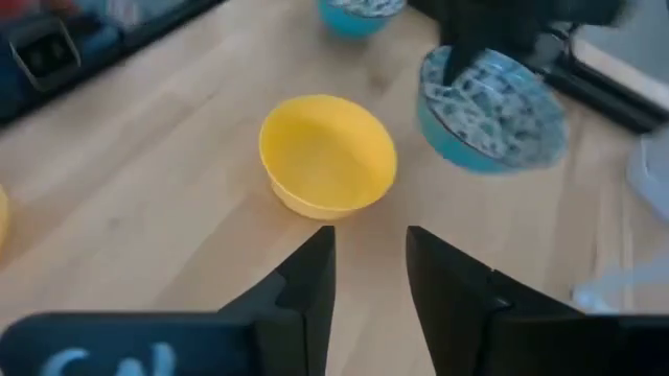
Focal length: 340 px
approach-axis distance from the gripper tips to the yellow bowl at (x=328, y=156) ... 25.4 cm
sideways offset of the yellow bowl at (x=328, y=156) from fingertips ... Left 1.6 cm
